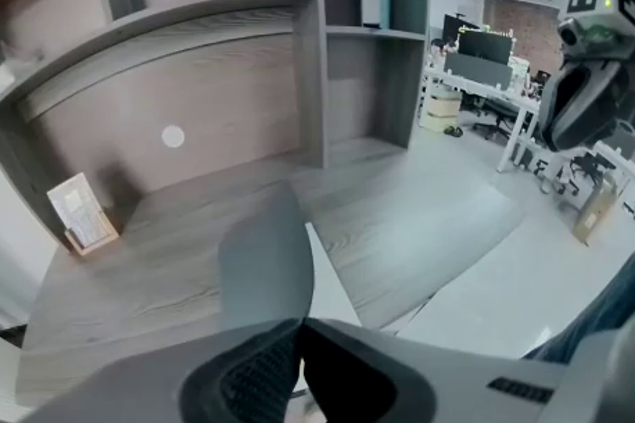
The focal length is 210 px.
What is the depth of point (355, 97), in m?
0.504
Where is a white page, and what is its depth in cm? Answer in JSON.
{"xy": [334, 290], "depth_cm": 24.6}
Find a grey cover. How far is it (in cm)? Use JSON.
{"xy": [266, 262], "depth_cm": 28.8}
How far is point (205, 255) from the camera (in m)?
0.306
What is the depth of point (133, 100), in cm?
32.3
